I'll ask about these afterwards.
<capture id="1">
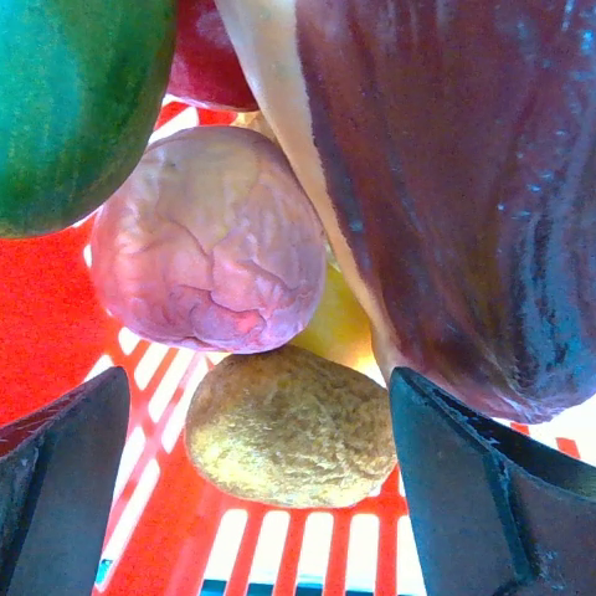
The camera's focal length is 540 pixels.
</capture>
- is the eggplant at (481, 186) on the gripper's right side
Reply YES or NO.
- YES
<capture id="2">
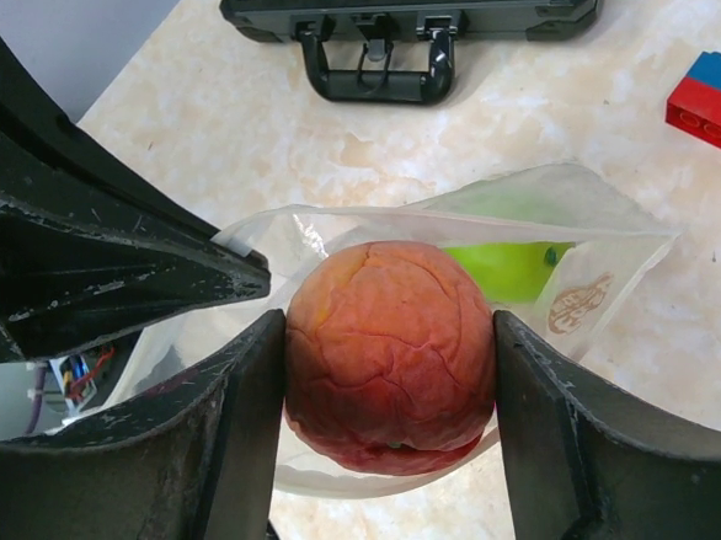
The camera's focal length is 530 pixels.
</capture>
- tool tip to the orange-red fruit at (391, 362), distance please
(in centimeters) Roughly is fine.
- about 3 centimeters
